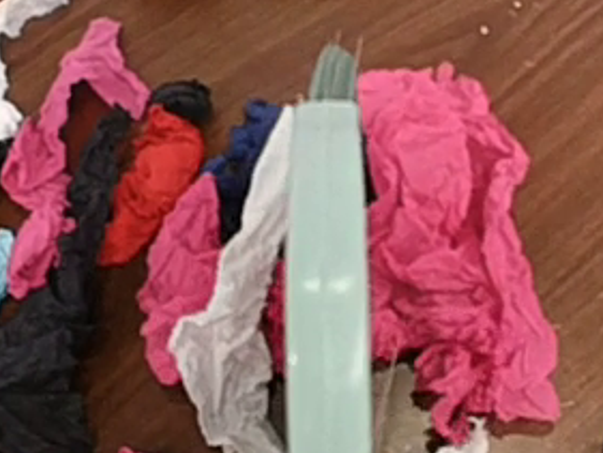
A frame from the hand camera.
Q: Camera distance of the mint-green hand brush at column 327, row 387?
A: 8.1 centimetres.
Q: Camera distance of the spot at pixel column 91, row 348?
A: 23.3 centimetres.
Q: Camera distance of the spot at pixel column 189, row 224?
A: 23.6 centimetres.
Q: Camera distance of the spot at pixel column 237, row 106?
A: 27.6 centimetres.
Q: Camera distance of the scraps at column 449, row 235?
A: 21.0 centimetres.
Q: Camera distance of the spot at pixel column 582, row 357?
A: 20.7 centimetres.
